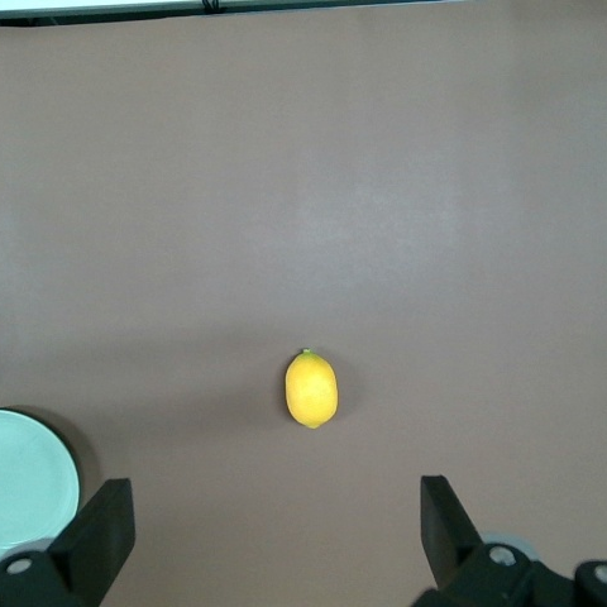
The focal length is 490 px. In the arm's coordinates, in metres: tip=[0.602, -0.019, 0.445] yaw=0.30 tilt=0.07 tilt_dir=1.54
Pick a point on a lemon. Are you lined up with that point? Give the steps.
Lemon: pixel (311, 388)
Spot straight below the gripper: (290, 337)
Gap right in the image: about 0.024 m
Gap up in the image: about -0.051 m
Image right, in the arm's axes = (cos(yaw), sin(yaw)) = (cos(0.30), sin(0.30)) = (0.955, 0.296)
Image up, in the arm's axes = (-sin(yaw), cos(yaw)) = (-0.296, 0.955)
Move = gap right * image right + gap up * image up = 0.024 * (0.955, 0.296) + (-0.051) * (-0.296, 0.955) = (0.038, -0.042) m
Goal = tip + move = (0.602, -0.019) + (0.038, -0.042) = (0.640, -0.061) m
Length of the move = sqrt(0.038^2 + (-0.042)^2) = 0.057 m
Lined up (within 0.02 m)? 0.057 >= 0.02, so no
